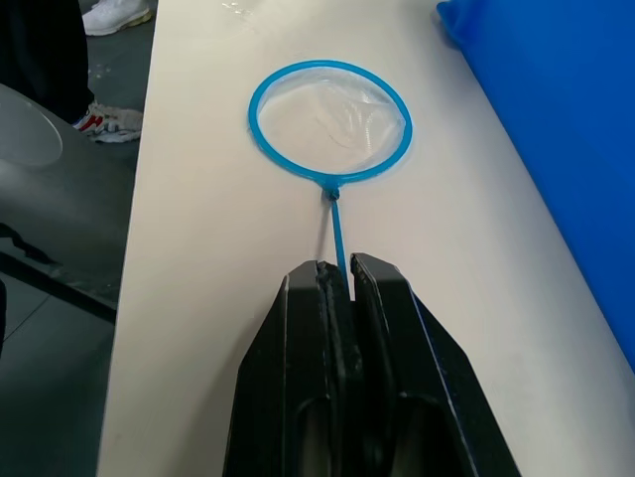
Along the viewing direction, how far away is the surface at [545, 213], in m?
0.17

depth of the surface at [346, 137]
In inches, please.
7

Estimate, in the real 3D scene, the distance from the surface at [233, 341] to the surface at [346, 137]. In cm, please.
10

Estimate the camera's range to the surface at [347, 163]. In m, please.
0.16

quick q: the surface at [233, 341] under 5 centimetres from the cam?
no

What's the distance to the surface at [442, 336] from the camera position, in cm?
7

